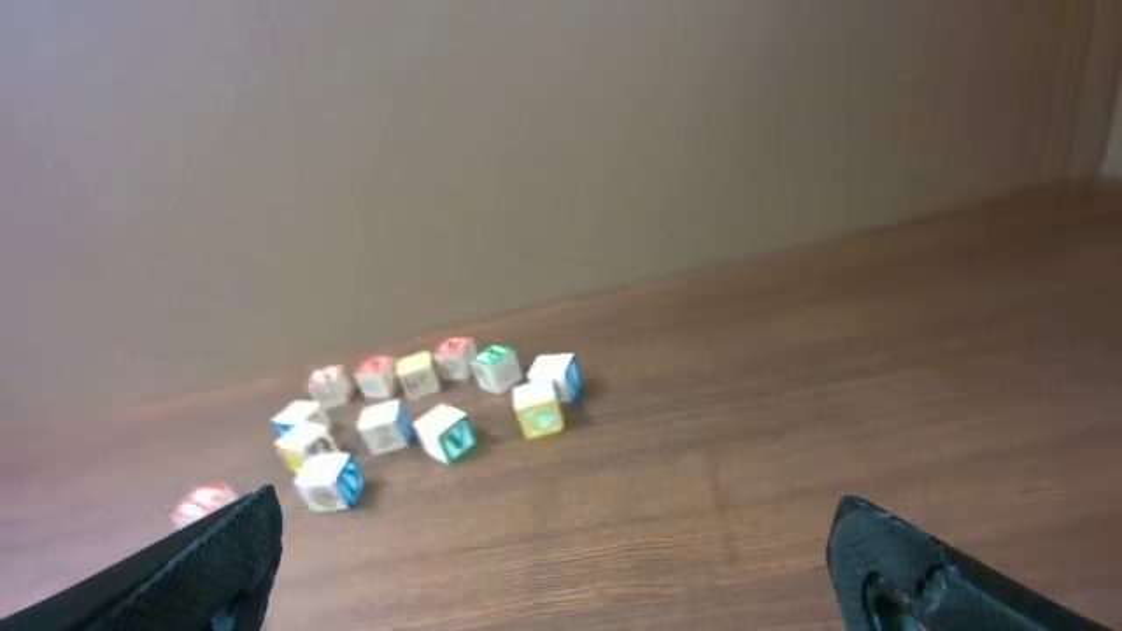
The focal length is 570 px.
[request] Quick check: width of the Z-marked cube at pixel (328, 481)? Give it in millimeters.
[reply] approximately 48mm
